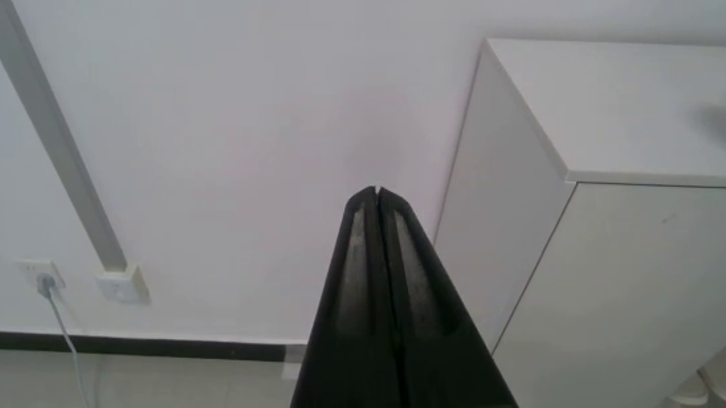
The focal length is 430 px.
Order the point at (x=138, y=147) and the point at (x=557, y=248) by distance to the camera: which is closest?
the point at (x=557, y=248)
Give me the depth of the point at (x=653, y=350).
roughly 45.7 cm
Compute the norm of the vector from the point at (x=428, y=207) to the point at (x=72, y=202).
roughly 50.9 cm
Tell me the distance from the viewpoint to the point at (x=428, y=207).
roughly 63.9 cm
